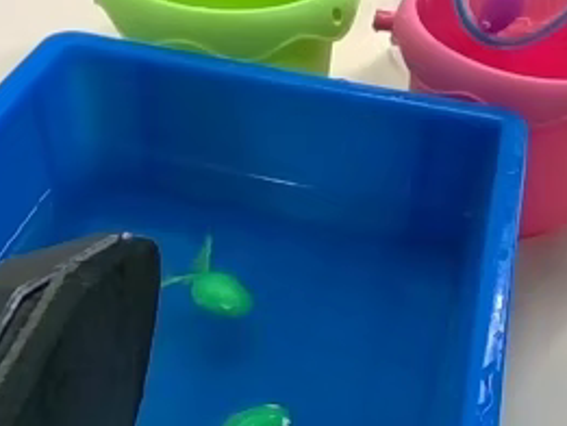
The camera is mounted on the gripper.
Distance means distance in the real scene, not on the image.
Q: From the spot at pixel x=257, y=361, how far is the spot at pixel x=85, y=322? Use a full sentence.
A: The distance of the spot at pixel x=257, y=361 from the spot at pixel x=85, y=322 is about 239 mm.
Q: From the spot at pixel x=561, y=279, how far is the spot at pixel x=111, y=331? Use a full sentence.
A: The distance of the spot at pixel x=561, y=279 from the spot at pixel x=111, y=331 is about 314 mm.
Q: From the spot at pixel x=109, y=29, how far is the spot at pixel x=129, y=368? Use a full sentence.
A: The distance of the spot at pixel x=109, y=29 from the spot at pixel x=129, y=368 is about 451 mm.
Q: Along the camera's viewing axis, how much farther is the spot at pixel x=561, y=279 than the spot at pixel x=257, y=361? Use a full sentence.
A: How much farther the spot at pixel x=561, y=279 is than the spot at pixel x=257, y=361 from the camera: 53 mm.
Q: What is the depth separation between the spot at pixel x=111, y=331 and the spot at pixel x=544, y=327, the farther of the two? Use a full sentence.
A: With the spot at pixel x=111, y=331 set to zero depth, the spot at pixel x=544, y=327 sits at 257 mm.
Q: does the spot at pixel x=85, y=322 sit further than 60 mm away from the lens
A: Yes.
